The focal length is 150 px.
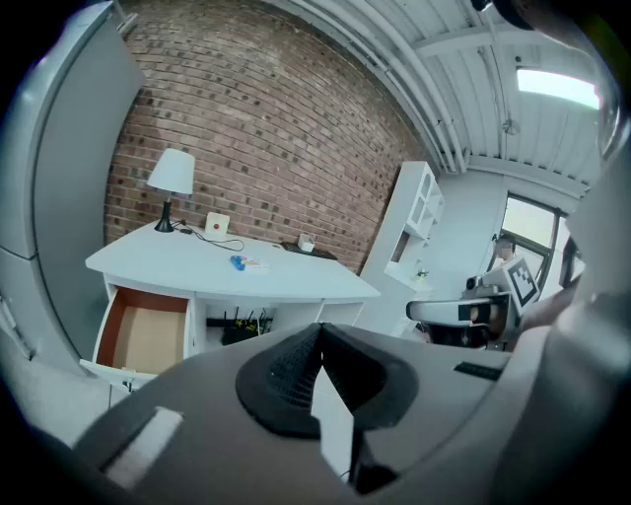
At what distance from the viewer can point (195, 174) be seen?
0.641 metres

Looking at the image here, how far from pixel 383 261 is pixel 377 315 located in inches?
20.64

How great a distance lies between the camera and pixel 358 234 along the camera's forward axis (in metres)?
1.450

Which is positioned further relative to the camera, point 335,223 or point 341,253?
point 341,253

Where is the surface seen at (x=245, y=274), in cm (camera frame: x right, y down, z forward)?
(-26.1, 8.5, 49.4)

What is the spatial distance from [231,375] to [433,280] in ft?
7.864

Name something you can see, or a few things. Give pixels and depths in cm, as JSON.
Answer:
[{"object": "packet", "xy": [247, 263], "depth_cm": 53.7}]

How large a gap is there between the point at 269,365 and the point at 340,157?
4.212 feet

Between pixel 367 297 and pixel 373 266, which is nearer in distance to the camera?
pixel 367 297

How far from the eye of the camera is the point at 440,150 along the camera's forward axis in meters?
1.497

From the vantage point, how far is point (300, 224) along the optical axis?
109.7cm

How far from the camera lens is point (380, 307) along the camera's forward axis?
1.323m

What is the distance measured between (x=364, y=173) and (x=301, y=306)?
1.204m

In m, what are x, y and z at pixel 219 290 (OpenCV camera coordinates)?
(-0.277, 0.110, 0.360)

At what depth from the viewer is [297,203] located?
102.5 cm

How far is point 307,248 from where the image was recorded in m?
1.053

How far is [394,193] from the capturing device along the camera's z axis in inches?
54.98
